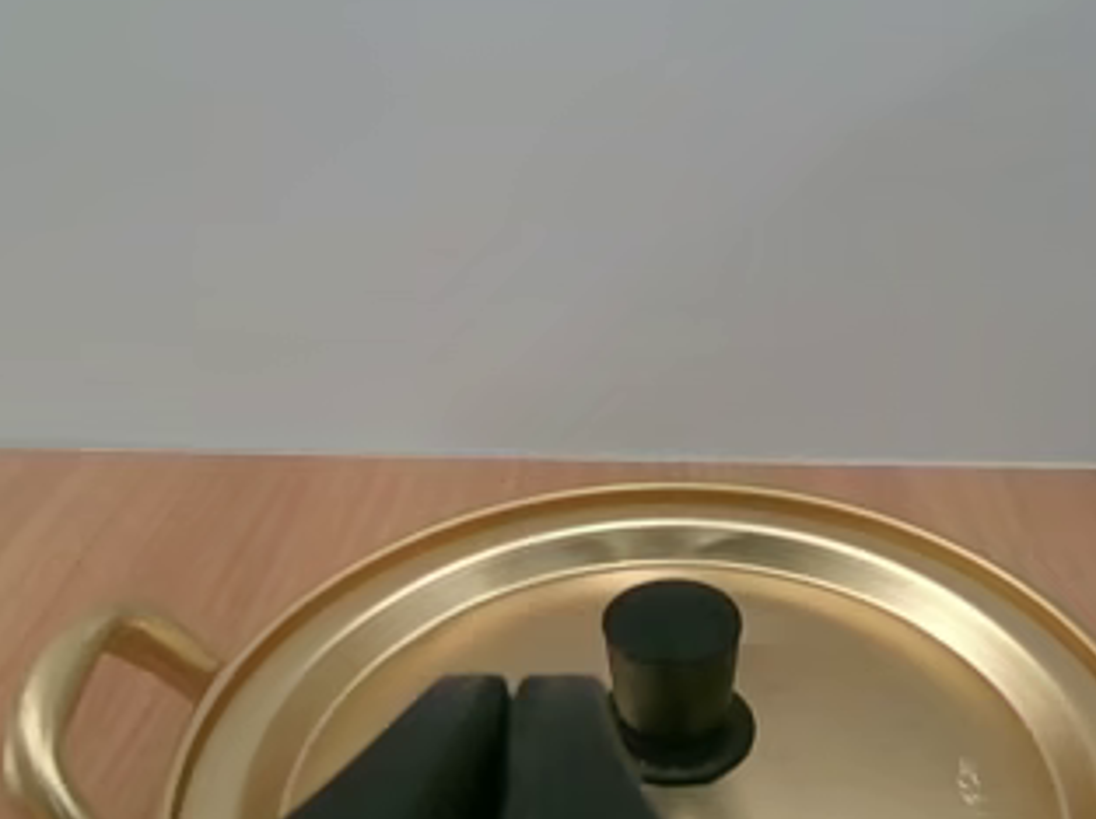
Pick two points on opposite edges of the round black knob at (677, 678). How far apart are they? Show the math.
Physical size ≈ 3.2 cm
Opposite edges: (668, 583), (688, 782)
Apparent size = √((688 - 668)² + (782 - 583)²) = 200 px
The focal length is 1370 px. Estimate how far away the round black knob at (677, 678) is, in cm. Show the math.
Depth = focal length · physical size / apparent size = 1370 · 3.2 / 200 = 21.9 cm
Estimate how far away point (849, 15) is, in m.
0.378
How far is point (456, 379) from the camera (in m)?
0.442
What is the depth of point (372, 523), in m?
0.418
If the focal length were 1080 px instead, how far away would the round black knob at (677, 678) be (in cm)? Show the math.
Depth = focal length · physical size / apparent size = 1080 · 3.2 / 200 = 17.3 cm
